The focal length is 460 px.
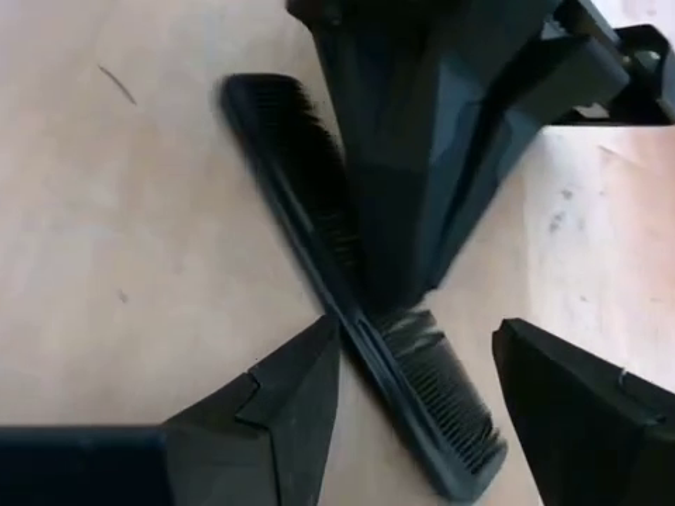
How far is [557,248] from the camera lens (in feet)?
0.51

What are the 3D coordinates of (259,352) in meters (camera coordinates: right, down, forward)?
(-0.016, 0.021, 0.099)

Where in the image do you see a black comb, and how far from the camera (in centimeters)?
(328, 224), 11.5 centimeters

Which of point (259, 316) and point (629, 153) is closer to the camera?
point (259, 316)

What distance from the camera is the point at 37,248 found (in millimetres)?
90

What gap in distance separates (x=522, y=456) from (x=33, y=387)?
0.11 metres

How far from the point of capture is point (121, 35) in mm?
115

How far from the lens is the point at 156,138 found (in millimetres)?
108

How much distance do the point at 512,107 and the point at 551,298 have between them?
0.07 m

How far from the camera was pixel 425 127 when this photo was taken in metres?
0.10

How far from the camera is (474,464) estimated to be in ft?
0.35

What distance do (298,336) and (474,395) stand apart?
0.05 m

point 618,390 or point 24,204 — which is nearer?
point 618,390

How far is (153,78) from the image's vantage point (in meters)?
0.11

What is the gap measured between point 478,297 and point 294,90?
0.08 metres

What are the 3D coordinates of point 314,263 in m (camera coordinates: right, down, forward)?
(-0.005, 0.003, 0.111)

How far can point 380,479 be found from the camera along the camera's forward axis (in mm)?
99
